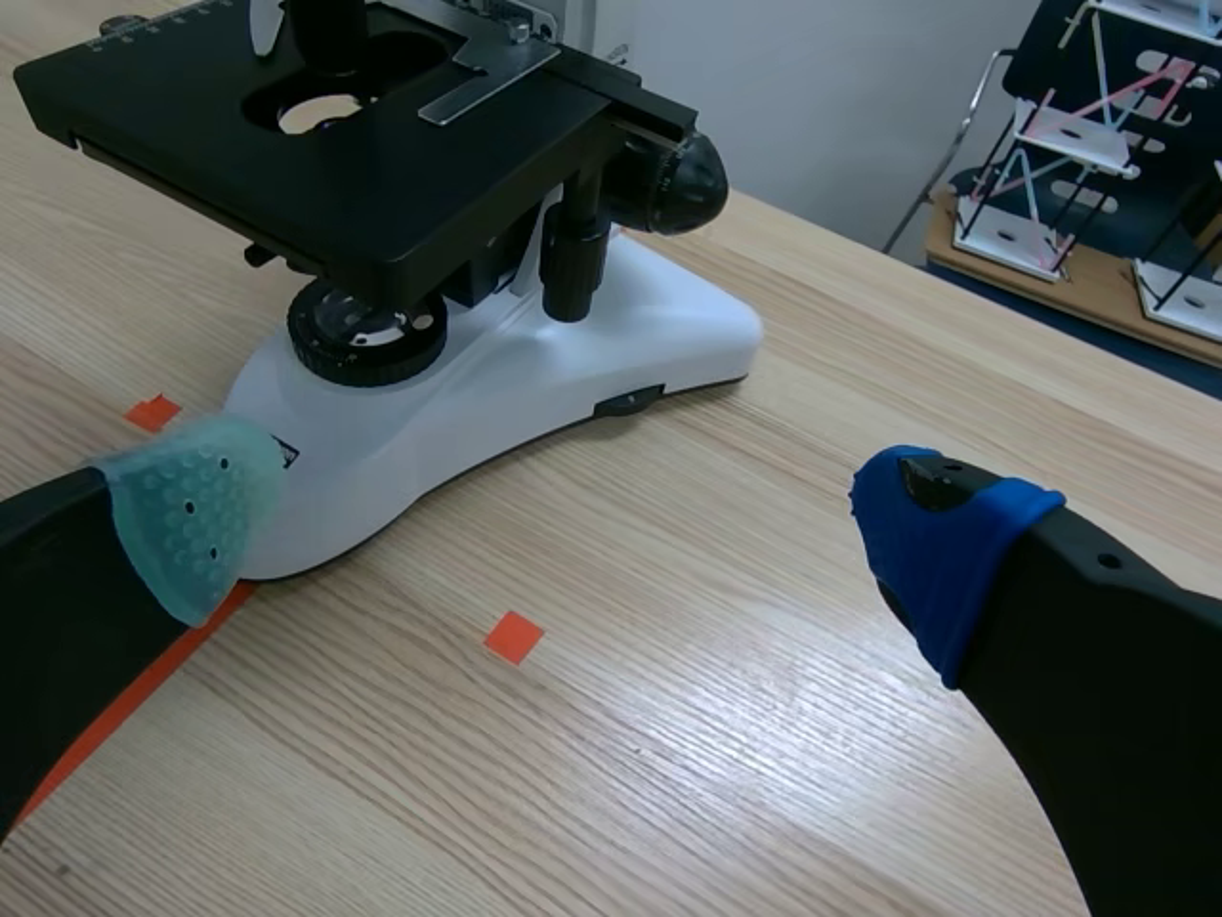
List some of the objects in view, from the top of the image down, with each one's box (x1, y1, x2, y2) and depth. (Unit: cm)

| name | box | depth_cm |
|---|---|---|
| orange tape square | [124, 394, 181, 432] | 36.9 |
| orange tape square | [485, 611, 544, 665] | 32.8 |

